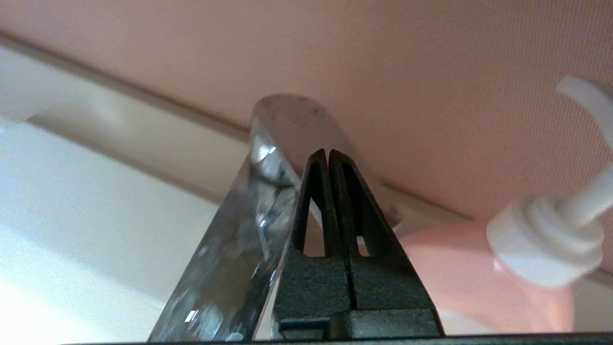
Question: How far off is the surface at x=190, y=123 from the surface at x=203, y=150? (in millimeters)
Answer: 27 millimeters

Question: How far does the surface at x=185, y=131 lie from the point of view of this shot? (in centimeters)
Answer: 29.2 centimeters

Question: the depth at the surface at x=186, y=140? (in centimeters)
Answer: 29.4 centimeters

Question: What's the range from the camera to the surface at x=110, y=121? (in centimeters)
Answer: 30.6 centimeters

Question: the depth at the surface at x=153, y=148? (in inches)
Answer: 11.9 inches

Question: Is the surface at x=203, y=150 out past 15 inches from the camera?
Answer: no

